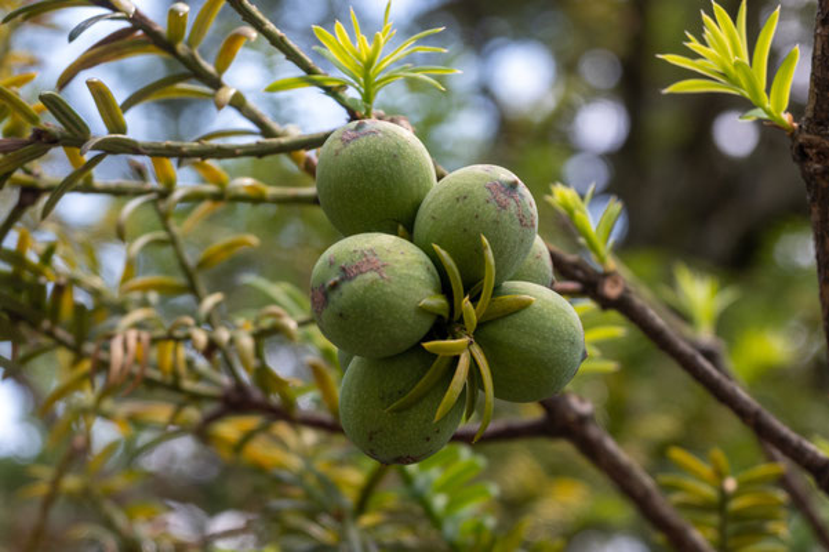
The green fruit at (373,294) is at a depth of 7.0 in.
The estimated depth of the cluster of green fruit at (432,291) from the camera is 7.3 in.
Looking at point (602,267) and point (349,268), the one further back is point (602,267).
